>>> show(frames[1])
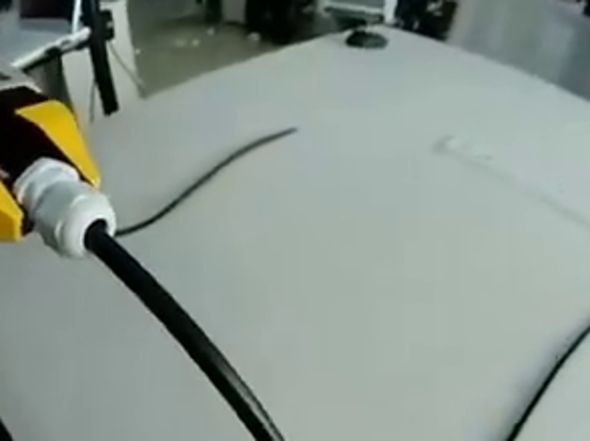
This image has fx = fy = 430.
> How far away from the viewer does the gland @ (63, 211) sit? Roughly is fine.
9cm
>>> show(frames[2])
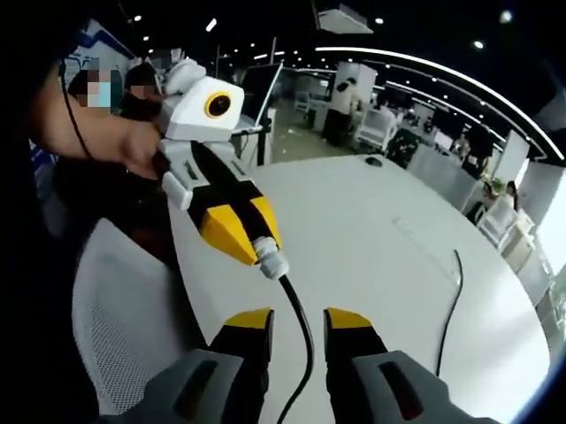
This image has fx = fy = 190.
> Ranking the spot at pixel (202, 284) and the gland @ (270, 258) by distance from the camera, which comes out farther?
the spot at pixel (202, 284)
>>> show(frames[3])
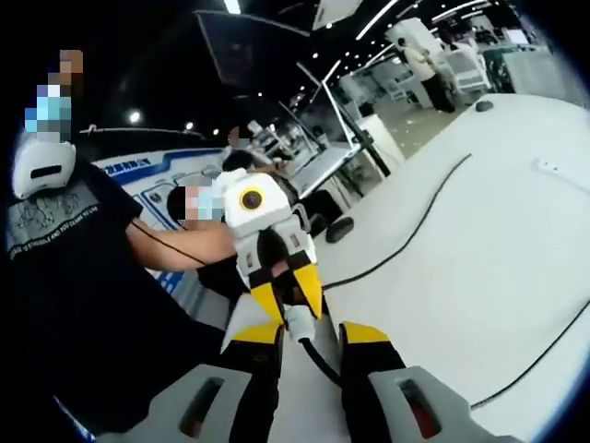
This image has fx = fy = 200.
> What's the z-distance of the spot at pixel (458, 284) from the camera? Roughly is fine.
22cm
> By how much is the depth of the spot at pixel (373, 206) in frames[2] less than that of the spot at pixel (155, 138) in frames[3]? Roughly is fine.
157cm
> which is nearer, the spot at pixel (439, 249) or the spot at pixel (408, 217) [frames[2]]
the spot at pixel (439, 249)
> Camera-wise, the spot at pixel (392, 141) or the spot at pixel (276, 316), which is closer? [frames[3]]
the spot at pixel (276, 316)
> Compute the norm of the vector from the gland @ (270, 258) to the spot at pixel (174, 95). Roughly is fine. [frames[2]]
17cm
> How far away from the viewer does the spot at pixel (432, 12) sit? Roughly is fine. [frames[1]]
249cm
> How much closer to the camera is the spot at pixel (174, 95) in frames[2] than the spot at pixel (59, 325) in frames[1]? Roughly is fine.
19cm
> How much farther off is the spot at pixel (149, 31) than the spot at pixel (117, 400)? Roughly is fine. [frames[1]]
352cm
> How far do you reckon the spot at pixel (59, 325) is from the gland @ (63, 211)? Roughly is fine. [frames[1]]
27cm
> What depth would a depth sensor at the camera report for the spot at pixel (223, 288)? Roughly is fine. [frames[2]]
30cm
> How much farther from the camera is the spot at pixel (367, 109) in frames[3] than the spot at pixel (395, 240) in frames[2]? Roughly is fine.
367cm
